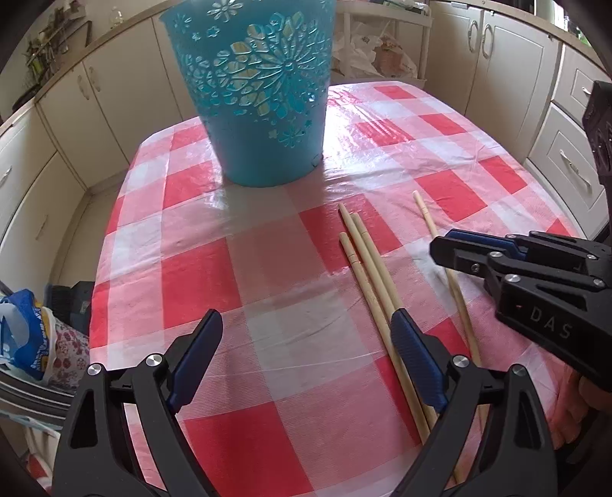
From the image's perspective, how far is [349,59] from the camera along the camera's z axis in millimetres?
569

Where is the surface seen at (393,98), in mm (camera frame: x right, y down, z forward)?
(143, -243, 304)

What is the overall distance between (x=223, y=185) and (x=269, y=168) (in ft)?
0.166

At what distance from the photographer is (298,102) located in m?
0.138

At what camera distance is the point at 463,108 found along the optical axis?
65.7 centimetres

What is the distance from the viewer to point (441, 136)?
0.779ft

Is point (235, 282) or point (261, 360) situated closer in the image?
point (261, 360)

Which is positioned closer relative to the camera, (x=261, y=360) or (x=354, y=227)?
(x=261, y=360)

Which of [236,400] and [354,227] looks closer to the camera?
[236,400]

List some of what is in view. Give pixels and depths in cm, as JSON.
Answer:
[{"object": "teal cut-out basket", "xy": [260, 96], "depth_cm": 12.3}, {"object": "red-and-white checked tablecloth", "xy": [268, 268], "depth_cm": 15.1}]

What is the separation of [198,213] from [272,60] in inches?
5.22

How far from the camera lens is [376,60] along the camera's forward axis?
28.10 inches

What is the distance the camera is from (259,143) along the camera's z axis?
158 millimetres

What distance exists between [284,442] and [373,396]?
0.172 feet

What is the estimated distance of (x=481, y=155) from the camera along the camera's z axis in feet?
0.710

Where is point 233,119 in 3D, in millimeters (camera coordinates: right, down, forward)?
(-48, -88, 137)

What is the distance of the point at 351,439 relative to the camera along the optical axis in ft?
0.291

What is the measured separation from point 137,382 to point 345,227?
15.4cm
